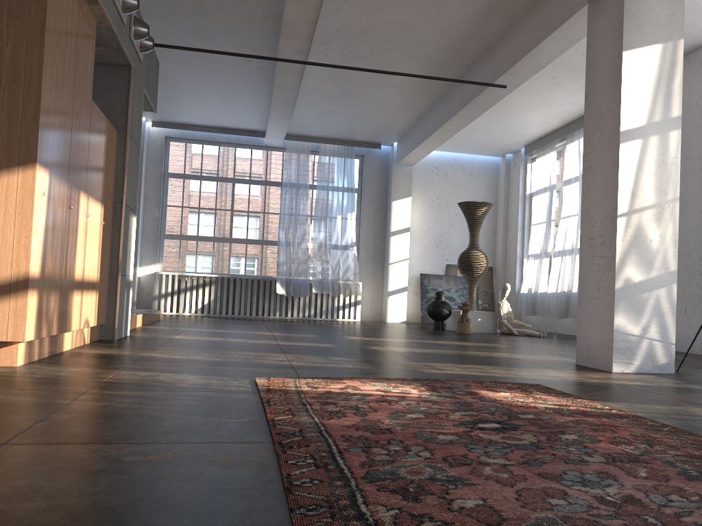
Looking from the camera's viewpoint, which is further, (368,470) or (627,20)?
(627,20)

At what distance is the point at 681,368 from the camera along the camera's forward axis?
18.6 ft

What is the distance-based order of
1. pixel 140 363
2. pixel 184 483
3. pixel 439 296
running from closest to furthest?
pixel 184 483, pixel 140 363, pixel 439 296

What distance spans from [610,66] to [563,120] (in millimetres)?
6209

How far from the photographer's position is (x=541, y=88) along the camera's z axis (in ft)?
31.5

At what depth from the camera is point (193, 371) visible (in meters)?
3.90

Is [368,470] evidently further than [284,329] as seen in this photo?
No

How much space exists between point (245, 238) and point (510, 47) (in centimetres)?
740

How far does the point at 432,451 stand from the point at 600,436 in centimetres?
79

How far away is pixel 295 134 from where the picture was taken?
13081mm

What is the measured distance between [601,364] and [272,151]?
32.1ft

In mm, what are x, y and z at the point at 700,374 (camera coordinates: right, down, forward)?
(2728, 833, 5118)

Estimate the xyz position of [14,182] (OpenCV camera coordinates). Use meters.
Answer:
(-2.23, -0.58, 3.74)

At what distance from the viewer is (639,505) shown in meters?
1.61

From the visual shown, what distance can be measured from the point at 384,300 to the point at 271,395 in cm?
1053

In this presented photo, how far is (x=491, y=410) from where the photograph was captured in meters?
2.89

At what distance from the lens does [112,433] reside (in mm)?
2172

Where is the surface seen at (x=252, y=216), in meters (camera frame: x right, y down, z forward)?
(-2.69, -1.31, 13.16)

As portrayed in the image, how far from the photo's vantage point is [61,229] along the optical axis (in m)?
4.33

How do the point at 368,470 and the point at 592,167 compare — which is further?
the point at 592,167

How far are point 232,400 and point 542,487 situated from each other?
1682 mm

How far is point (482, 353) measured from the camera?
247 inches

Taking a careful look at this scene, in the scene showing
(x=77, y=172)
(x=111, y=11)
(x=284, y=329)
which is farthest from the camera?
(x=284, y=329)
